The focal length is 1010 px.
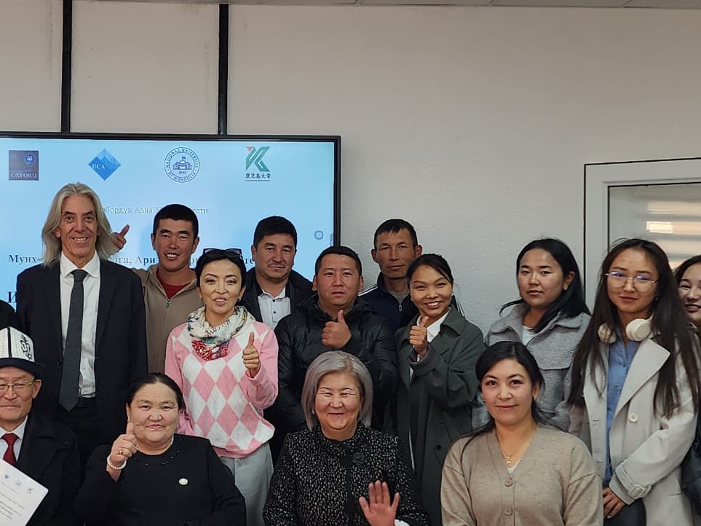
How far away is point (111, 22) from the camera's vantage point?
5.04 m

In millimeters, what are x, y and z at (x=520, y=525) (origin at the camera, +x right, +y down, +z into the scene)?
(479, 768, 3053)

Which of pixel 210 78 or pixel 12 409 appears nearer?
pixel 12 409

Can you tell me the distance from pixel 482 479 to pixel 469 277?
7.90ft

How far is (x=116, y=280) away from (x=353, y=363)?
97 cm

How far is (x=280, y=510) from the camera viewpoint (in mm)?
3125

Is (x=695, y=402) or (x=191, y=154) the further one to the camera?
(x=191, y=154)

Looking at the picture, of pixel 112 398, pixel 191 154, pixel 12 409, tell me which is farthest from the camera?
pixel 191 154

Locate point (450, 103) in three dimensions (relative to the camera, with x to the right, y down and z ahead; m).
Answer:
(0.49, -0.83, 5.45)

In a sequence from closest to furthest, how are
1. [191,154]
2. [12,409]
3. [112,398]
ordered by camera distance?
1. [12,409]
2. [112,398]
3. [191,154]

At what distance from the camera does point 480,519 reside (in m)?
3.09

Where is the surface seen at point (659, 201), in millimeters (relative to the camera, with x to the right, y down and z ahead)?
(1540, -309, 5550)

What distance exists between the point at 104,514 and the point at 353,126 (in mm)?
2860

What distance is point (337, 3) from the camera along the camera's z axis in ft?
17.3

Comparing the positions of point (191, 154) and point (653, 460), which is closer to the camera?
point (653, 460)

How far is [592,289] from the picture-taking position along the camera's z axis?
6001 millimetres

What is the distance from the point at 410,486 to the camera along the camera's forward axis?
3.18 m

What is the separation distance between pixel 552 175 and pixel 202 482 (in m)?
3.08

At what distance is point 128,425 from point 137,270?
2.60ft

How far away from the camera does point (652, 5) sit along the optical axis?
559cm

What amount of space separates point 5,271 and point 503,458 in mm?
2788

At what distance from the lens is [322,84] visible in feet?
17.4

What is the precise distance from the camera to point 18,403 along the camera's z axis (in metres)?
3.01
